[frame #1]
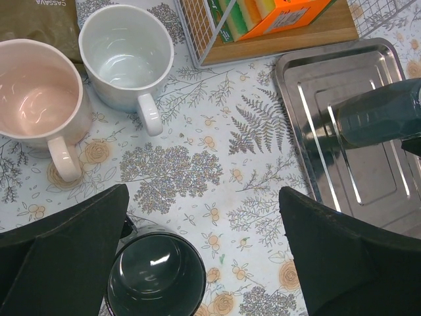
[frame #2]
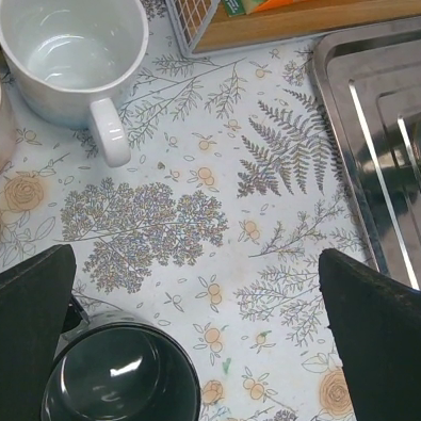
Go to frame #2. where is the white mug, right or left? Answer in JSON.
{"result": "left"}
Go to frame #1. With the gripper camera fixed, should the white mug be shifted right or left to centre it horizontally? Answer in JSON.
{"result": "right"}
